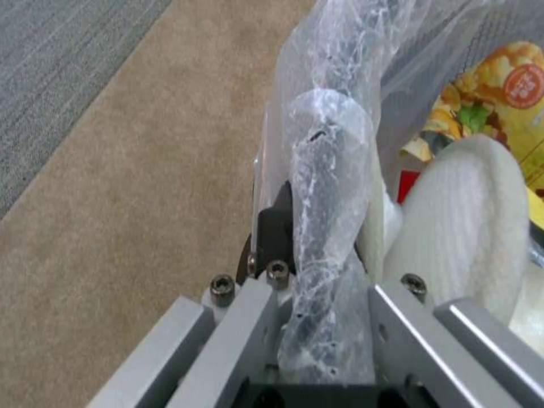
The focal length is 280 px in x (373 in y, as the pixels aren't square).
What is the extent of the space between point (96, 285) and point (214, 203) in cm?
19.8

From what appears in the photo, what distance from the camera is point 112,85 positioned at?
1.832 ft

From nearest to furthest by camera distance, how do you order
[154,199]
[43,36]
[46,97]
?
1. [154,199]
2. [46,97]
3. [43,36]

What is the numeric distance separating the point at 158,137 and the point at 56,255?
0.711 feet

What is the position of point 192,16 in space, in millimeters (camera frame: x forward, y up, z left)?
(690, 356, 194)

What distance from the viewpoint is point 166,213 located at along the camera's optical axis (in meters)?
0.459

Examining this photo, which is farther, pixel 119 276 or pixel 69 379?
pixel 119 276

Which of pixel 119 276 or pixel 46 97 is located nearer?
pixel 119 276

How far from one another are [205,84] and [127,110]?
0.162 meters

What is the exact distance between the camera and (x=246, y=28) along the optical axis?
0.701 m

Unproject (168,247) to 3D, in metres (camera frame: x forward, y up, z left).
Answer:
(0.436, -0.050, 0.162)

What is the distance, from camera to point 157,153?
50.5cm

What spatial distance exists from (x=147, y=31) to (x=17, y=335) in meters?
0.522

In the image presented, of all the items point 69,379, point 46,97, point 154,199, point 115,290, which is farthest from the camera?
point 46,97

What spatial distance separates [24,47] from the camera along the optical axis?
0.569 m

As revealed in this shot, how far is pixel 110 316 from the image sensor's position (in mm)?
383

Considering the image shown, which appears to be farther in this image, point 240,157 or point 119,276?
point 240,157

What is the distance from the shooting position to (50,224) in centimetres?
42.2

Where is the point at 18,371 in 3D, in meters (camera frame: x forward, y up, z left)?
(0.342, -0.155, 0.314)

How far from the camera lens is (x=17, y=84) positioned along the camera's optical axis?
52.7cm

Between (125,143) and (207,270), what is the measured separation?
243 millimetres

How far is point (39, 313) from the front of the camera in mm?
371

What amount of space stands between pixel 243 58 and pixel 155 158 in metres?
0.288
